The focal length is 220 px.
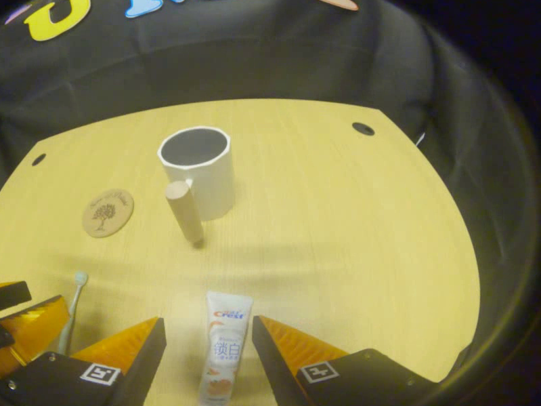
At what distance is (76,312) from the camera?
6.06 inches

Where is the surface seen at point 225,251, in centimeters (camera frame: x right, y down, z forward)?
(-5.1, 6.4, 24.2)

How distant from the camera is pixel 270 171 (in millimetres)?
336

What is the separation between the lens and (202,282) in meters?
0.214

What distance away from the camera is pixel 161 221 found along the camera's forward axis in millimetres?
262

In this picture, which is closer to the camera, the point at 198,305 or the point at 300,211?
the point at 198,305

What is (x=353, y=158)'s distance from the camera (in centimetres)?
38.3

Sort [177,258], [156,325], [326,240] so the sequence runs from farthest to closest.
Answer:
[326,240]
[177,258]
[156,325]

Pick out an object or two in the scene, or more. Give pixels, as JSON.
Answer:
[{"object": "toothpaste", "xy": [222, 354]}]

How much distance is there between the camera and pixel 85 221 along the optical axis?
243 millimetres

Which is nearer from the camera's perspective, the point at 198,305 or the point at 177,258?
the point at 198,305

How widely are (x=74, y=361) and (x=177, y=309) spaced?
16.0 cm

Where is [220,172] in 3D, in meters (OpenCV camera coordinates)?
(-0.051, -0.037, 0.221)

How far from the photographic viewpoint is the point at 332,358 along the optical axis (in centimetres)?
8.1

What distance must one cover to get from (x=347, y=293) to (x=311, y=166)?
0.744 feet

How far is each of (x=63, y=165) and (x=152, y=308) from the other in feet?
1.501

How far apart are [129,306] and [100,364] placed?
0.162 metres

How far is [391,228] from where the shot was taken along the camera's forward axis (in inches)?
11.28
